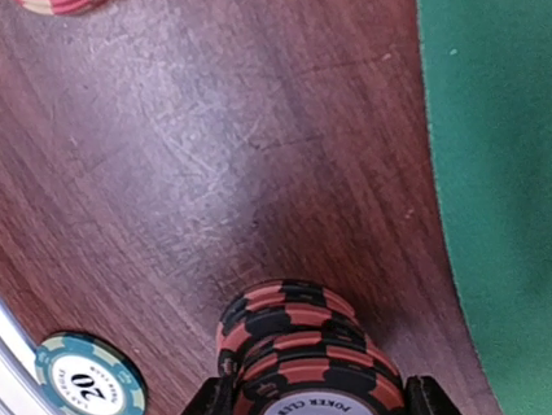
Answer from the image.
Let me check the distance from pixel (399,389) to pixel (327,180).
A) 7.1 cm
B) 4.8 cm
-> B)
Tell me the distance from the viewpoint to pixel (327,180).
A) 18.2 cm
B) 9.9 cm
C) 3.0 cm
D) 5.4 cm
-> B)
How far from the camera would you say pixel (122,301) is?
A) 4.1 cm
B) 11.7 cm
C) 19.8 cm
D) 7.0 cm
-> B)
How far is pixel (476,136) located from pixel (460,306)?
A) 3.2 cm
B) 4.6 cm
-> B)
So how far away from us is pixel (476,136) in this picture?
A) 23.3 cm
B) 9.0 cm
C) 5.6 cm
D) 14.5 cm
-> B)
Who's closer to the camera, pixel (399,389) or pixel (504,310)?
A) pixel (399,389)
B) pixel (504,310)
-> A)
